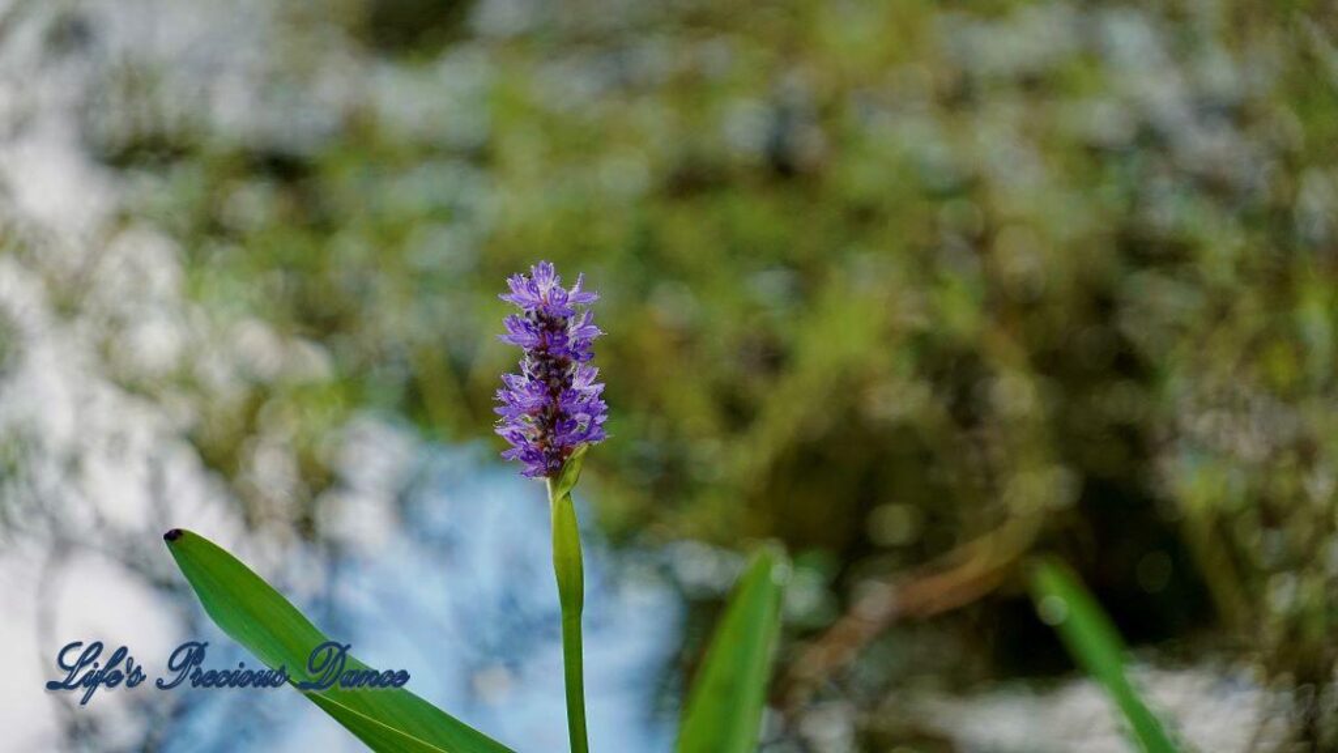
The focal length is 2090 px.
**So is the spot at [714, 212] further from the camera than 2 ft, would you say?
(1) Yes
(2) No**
1

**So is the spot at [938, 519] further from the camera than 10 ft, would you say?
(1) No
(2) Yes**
1

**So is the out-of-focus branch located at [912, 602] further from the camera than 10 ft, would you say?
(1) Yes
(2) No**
2

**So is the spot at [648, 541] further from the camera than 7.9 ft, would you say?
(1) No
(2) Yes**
1

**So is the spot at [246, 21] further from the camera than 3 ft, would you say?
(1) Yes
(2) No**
1

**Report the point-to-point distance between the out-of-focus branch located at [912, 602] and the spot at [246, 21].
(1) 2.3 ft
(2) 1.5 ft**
1

